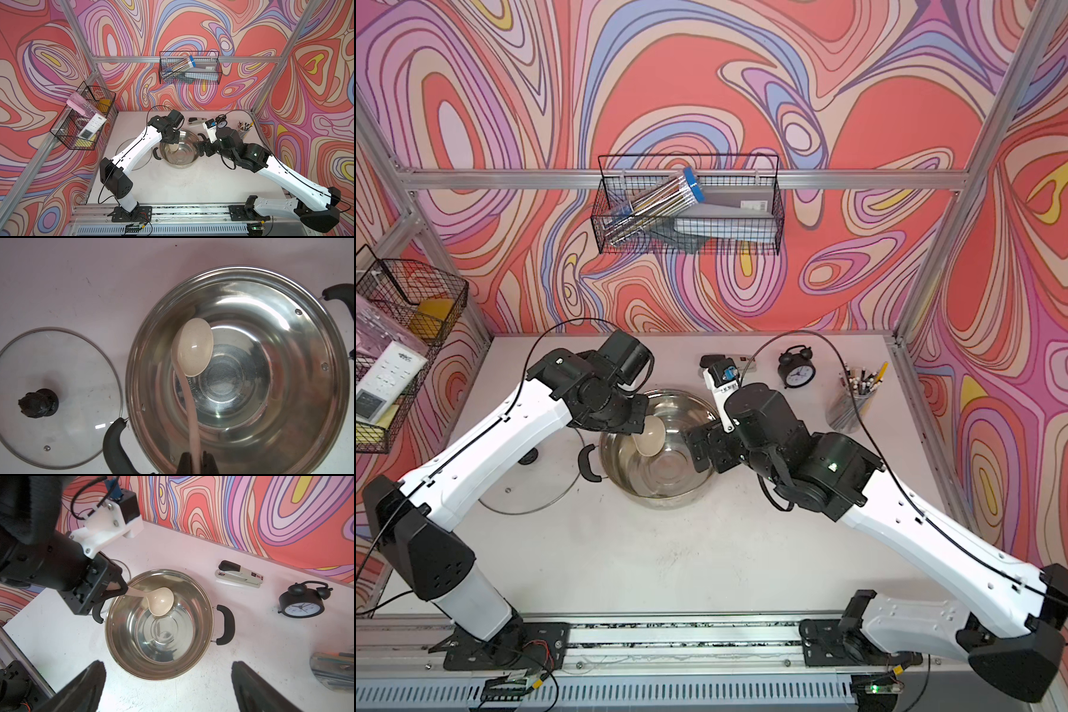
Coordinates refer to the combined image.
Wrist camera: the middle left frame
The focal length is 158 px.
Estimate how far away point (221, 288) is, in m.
0.191
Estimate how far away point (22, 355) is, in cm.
28.8
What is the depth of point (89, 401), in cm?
29.5
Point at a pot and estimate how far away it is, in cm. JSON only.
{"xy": [314, 391], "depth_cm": 22.2}
